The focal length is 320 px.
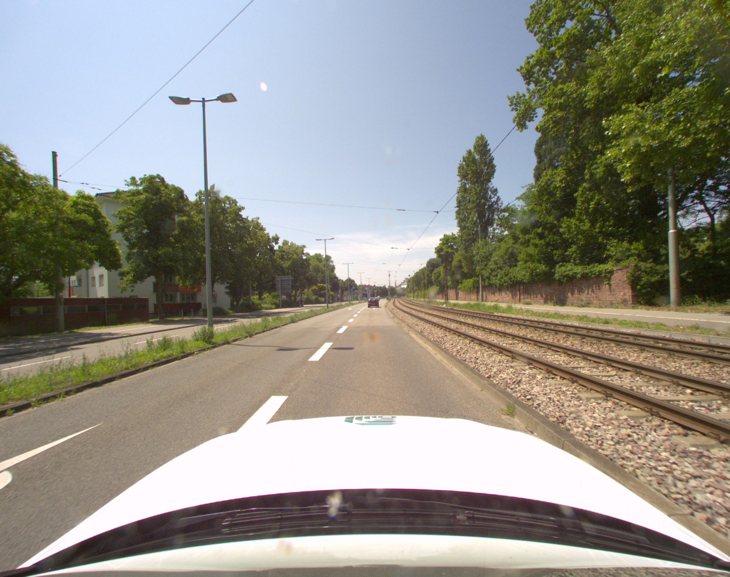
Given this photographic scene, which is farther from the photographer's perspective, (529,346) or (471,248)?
(471,248)

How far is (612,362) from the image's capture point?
607 cm

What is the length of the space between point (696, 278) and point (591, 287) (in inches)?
199

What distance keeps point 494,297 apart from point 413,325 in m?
27.4

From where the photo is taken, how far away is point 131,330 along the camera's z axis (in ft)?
65.6

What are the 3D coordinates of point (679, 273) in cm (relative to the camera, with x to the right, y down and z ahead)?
(1630, -78, 1651)

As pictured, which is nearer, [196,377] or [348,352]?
[196,377]

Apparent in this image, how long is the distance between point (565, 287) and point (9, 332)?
36.0 m

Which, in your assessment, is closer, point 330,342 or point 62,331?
point 330,342

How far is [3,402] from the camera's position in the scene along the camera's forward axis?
4.59 metres

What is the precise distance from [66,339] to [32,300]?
7.19m

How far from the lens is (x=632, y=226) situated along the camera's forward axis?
21.3m

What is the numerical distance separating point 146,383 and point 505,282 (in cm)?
3365

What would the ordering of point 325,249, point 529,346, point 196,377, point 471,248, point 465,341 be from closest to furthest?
point 196,377
point 529,346
point 465,341
point 325,249
point 471,248

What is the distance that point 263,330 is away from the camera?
14296mm

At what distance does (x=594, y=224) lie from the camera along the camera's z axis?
888 inches

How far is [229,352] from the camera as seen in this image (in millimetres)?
9648

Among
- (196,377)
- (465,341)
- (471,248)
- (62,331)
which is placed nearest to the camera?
(196,377)

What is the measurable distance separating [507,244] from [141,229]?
37449 millimetres

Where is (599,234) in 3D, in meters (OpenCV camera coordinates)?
(17.57, -3.97, 23.98)

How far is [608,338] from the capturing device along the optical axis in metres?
8.19

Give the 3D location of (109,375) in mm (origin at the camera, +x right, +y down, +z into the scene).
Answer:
(-5065, 1702, 6290)

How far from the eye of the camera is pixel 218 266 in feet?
111
